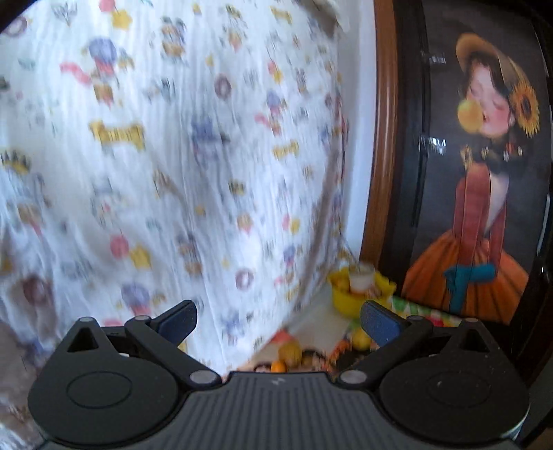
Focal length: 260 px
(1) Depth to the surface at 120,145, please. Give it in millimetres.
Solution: 221 mm
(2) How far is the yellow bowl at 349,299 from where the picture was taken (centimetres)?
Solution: 70.3 cm
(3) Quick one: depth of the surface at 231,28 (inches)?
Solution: 11.3 in
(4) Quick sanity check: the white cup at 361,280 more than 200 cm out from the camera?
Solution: no
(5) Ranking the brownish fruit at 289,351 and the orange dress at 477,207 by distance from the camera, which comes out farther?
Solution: the orange dress
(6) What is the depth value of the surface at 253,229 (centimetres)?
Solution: 40.6 cm
